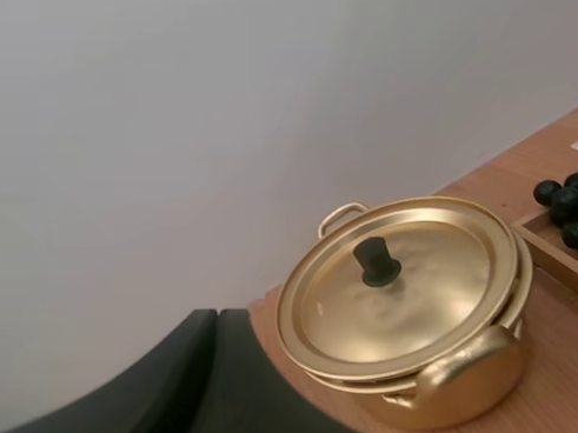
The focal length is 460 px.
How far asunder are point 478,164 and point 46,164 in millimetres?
458

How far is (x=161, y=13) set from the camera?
407 mm

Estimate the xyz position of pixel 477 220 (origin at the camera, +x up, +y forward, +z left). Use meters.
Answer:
(-0.003, 0.319, -0.129)

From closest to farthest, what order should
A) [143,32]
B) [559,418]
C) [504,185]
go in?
[559,418] < [143,32] < [504,185]

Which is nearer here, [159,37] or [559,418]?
[559,418]

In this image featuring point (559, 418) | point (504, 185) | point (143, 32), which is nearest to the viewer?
point (559, 418)

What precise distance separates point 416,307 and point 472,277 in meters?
0.040

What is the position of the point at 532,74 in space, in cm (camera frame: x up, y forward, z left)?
(15.2, 49.6, -26.0)

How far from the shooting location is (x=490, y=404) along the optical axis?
27.5cm

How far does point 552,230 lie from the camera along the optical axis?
367 mm

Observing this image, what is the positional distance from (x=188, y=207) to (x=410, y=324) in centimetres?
28.3

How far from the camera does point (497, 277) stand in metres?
0.269

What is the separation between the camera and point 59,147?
1.420ft

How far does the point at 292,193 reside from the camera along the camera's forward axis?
49.7 cm

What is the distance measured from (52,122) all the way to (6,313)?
0.732 ft

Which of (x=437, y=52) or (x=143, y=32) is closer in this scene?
(x=143, y=32)

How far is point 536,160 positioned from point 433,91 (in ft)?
0.414

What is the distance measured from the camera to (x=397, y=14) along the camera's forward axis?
0.448 meters

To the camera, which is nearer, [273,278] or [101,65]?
[101,65]

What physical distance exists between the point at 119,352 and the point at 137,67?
0.324 metres

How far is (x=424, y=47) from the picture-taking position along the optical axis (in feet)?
1.525

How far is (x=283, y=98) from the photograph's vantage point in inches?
18.00

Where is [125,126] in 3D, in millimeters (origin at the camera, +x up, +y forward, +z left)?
(87, 438, 158)
